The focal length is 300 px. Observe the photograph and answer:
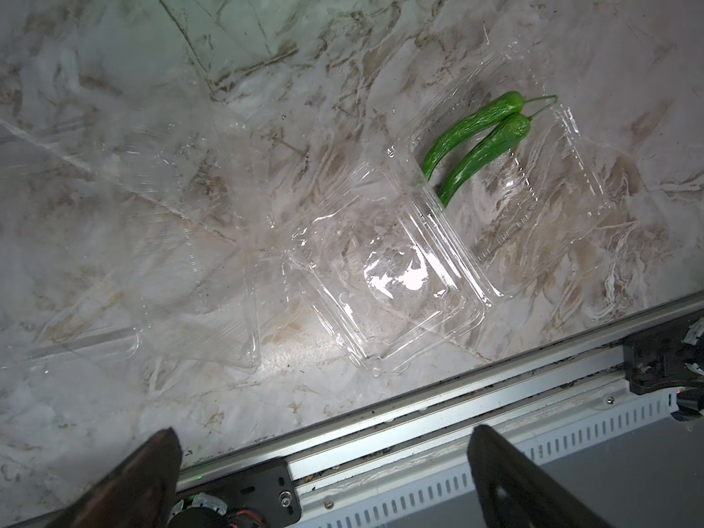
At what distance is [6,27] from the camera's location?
215 mm

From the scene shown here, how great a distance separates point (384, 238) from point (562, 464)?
0.347m

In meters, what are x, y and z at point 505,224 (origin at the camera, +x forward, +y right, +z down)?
(0.329, 0.159, -0.038)

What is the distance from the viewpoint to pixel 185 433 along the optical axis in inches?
10.98

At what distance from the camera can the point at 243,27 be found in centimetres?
25.3

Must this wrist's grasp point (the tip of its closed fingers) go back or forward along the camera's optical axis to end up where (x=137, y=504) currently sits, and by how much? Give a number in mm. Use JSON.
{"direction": "back", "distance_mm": 25}

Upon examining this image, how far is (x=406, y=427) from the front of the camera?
0.331 meters

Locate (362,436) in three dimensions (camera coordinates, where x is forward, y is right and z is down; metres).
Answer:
(0.322, 0.010, 0.177)

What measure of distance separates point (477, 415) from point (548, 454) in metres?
0.110

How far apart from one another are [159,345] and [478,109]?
0.377 meters

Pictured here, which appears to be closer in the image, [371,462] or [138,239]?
[138,239]

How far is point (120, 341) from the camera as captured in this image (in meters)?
0.257

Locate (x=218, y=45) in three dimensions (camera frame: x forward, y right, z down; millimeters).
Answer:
(250, -116, -175)

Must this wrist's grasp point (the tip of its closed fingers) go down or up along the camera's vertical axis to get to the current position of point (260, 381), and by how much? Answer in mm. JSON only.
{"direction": "down", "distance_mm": 59}

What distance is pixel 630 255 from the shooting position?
0.367m

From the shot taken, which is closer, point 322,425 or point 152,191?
point 152,191

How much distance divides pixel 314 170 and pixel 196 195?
0.109 meters

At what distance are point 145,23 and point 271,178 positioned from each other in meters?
0.152

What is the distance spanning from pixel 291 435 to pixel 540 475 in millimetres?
282

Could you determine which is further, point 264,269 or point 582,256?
point 582,256

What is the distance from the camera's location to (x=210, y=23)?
9.73 inches

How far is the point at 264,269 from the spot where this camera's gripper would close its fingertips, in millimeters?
206

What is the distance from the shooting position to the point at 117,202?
0.803 feet

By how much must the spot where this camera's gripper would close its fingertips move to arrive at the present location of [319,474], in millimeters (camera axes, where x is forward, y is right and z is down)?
(225, -29, 164)

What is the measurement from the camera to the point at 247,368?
285 mm
